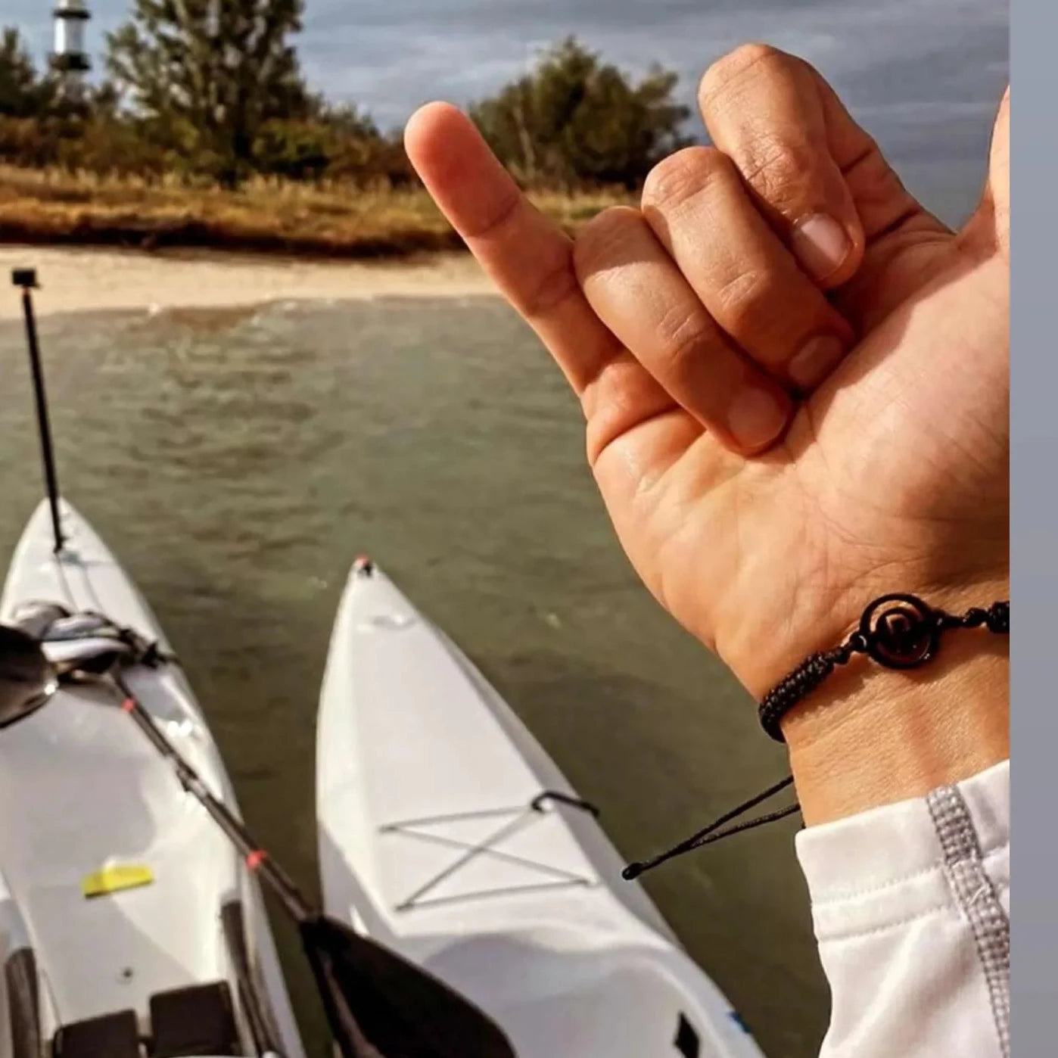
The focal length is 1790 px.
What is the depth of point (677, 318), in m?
0.474
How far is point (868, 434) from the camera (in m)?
0.469
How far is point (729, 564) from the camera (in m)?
0.494
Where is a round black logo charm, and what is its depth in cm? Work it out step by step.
Location: (900, 630)
Endpoints: (863, 617), (936, 645)
Span in the image = sqrt((936 - 863)^2 + (645 - 617)^2) = 78 px
Actual span ≈ 2.0 cm
Depth = focal length * actual span / span in the image = 1790 * 2.0 / 78 = 45.9 cm
